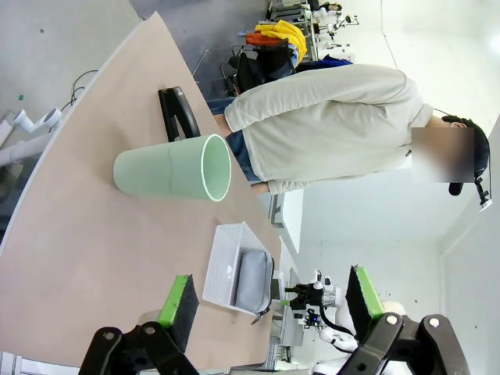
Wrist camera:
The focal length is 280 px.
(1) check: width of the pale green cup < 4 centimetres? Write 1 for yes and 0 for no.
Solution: 0
